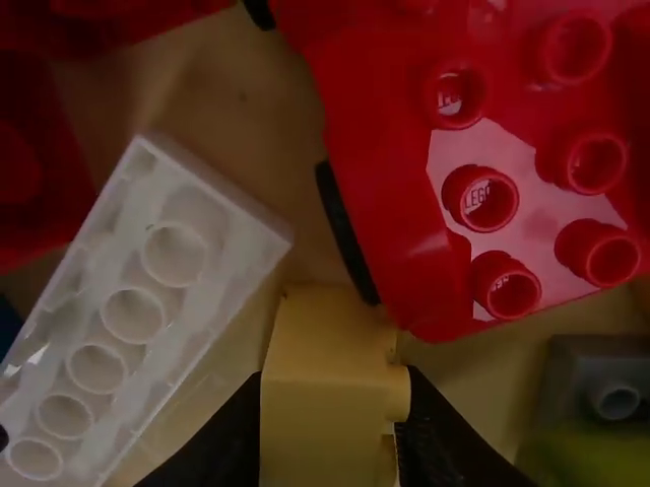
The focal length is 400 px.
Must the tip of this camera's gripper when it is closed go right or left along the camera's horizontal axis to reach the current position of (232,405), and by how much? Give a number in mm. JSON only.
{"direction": "left", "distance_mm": 19}

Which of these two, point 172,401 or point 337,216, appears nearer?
point 337,216

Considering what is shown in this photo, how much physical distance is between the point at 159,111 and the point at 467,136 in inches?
2.27

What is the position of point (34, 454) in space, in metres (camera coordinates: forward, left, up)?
(0.091, 0.069, -0.048)

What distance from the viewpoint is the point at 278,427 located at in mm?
68

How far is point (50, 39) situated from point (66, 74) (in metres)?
0.012

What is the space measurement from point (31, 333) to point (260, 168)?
0.059 meters

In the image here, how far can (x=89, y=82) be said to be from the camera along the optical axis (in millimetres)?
75

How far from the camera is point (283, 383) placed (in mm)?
66

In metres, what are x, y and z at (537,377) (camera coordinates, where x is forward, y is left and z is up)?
(0.098, -0.051, -0.032)

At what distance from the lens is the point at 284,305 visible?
0.084 metres

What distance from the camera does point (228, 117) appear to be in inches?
3.05

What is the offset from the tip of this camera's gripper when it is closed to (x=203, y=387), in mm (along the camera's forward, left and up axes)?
(3, 33, 0)

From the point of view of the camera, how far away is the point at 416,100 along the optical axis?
5.6cm

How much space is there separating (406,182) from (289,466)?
0.054 metres

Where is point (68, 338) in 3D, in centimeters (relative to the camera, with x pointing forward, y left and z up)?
(8.2, 5.6, -1.9)

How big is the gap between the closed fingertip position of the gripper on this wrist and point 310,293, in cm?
2.6

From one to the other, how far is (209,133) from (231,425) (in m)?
0.054

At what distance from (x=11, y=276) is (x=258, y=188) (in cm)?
6.2

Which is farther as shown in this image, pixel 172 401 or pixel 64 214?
pixel 172 401

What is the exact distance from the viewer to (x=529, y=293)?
6.3 centimetres

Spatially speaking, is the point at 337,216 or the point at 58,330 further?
the point at 58,330

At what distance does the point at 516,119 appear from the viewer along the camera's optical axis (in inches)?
2.26

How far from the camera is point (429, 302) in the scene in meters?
0.062
